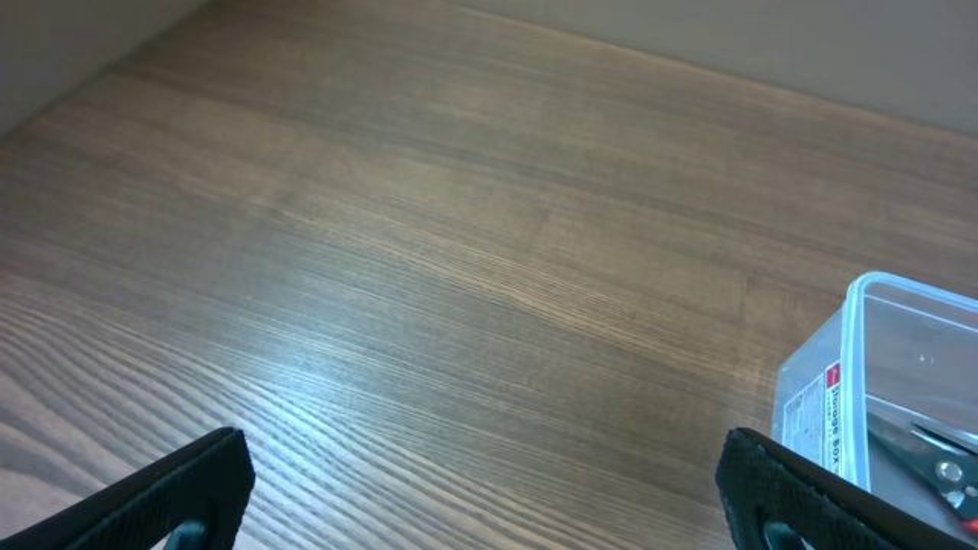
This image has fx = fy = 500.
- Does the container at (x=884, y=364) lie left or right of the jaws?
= right
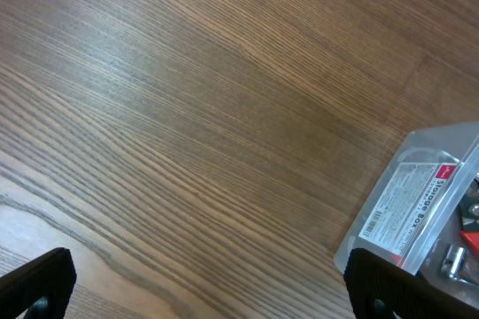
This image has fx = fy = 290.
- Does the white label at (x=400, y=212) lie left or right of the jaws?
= right
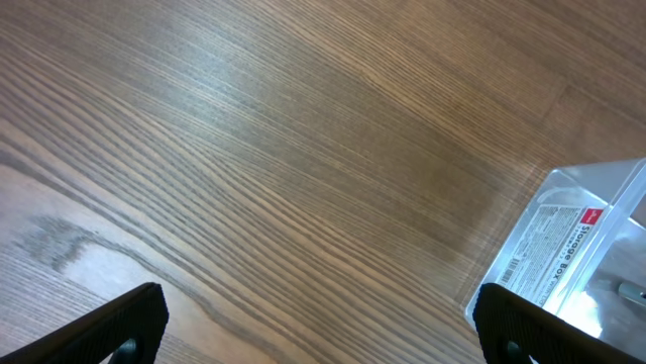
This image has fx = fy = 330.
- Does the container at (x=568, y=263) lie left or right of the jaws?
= right
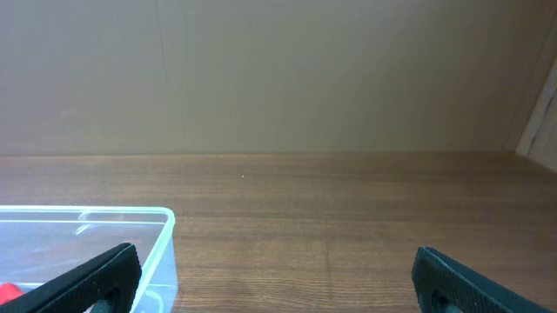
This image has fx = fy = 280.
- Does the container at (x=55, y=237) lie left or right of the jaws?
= left
